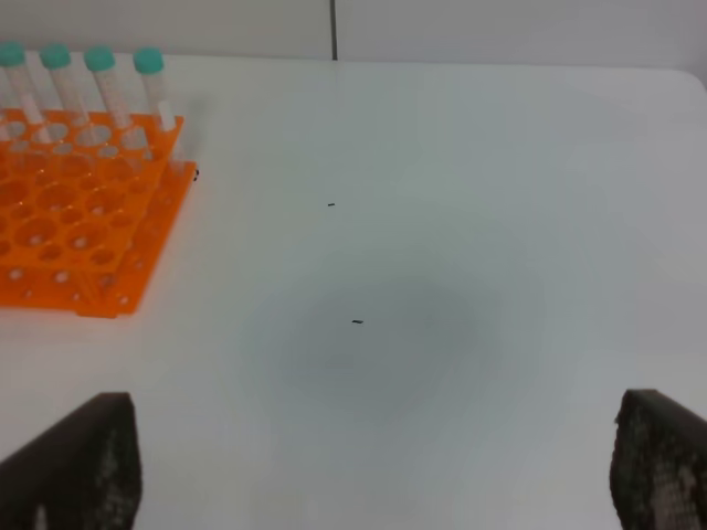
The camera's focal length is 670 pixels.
From the wrist camera view, is the teal cap at 99,60 on the gripper's left side?
1) No 2) Yes
2)

Give me the depth of the teal cap at 99,60.
1) 776 mm 2) 488 mm
2)

